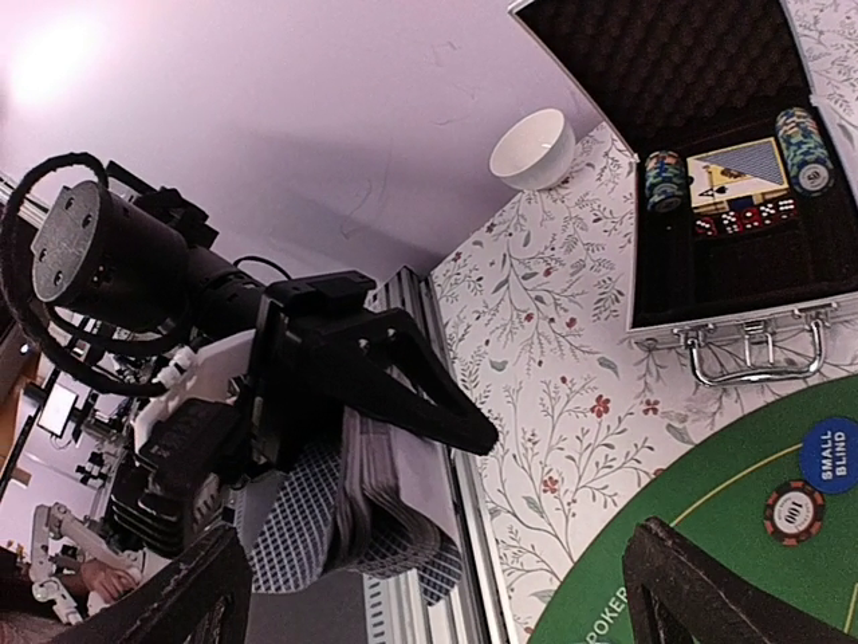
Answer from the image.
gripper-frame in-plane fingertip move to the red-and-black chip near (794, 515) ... 8.6 inches right and 4.1 inches down.
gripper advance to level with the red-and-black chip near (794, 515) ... 2.6 inches.
